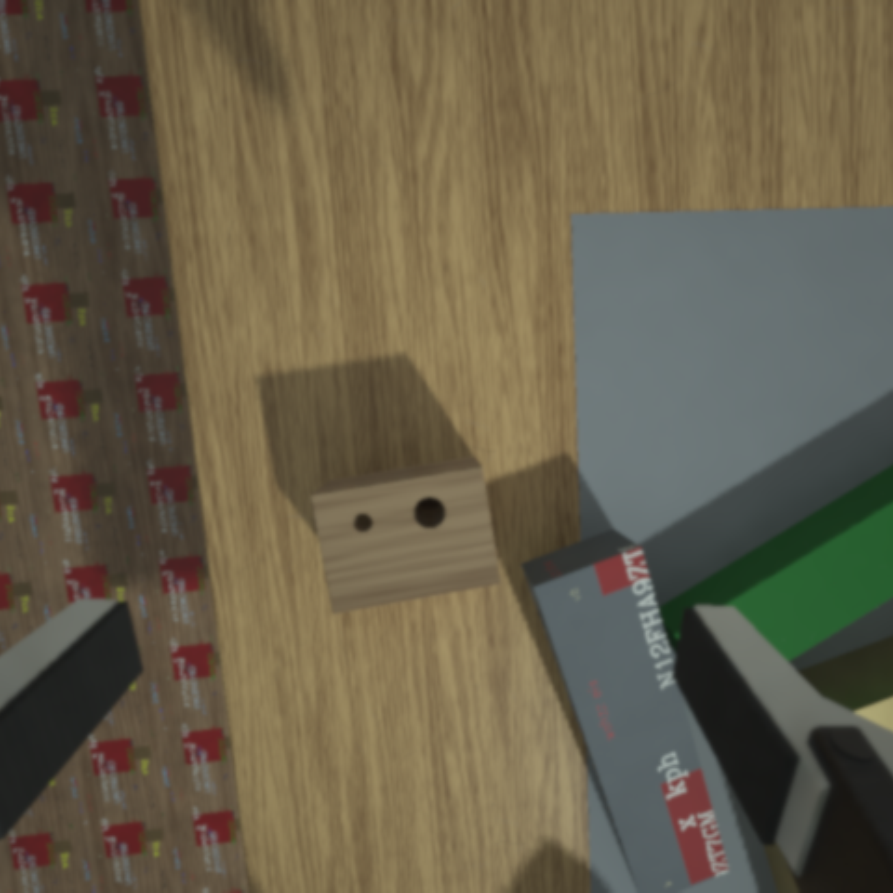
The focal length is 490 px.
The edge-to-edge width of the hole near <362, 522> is 0.8 cm.
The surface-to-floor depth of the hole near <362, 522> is 0.8 cm.
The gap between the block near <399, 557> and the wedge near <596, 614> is 1.6 cm.
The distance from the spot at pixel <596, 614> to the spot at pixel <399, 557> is 9.2 cm.
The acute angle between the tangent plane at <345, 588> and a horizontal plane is 0°.
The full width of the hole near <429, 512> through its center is 1.3 cm.
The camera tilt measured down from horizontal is 85°.
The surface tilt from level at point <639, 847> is 9°.
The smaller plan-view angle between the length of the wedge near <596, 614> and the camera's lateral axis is 70°.
